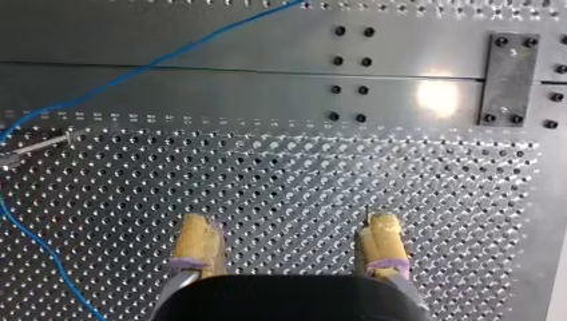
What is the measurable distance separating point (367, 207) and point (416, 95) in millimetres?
138

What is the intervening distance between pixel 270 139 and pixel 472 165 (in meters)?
0.231

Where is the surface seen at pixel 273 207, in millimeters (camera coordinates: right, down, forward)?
(-14, 43, 474)

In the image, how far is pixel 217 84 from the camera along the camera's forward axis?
0.433 metres

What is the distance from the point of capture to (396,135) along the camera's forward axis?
44.9 centimetres

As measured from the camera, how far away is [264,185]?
466 mm

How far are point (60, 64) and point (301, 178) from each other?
285 mm

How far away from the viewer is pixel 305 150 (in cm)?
45.3

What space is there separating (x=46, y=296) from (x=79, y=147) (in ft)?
0.650

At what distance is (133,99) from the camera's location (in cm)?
43.5

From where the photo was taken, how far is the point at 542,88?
439mm

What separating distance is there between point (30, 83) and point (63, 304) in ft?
0.878

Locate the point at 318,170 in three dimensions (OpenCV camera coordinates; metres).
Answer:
(0.039, -0.001, 0.460)

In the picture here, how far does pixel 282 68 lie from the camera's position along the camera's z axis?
0.431m

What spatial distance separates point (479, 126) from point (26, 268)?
0.558 m

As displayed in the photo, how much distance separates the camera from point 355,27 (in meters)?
0.422

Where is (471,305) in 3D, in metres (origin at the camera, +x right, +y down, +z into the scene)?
(0.232, 0.166, 0.503)

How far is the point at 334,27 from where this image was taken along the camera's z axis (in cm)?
42.1
